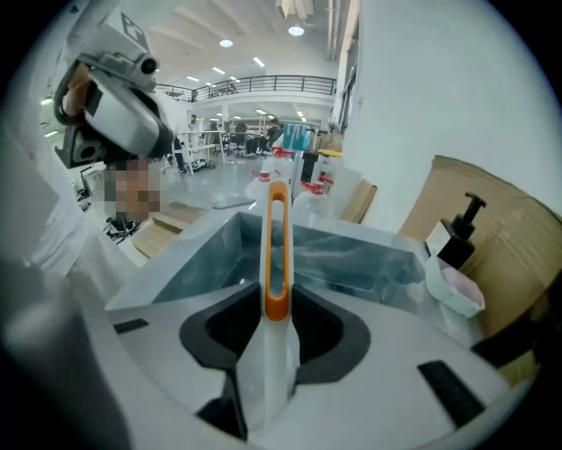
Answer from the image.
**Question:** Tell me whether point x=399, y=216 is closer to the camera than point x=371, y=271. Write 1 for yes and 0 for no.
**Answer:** 0

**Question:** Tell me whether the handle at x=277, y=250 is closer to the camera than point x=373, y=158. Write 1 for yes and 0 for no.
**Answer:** 1

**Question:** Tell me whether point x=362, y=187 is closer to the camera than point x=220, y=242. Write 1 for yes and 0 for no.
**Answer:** 0

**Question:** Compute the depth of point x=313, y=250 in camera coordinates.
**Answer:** 22.9cm

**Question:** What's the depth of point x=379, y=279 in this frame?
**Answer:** 22.5cm

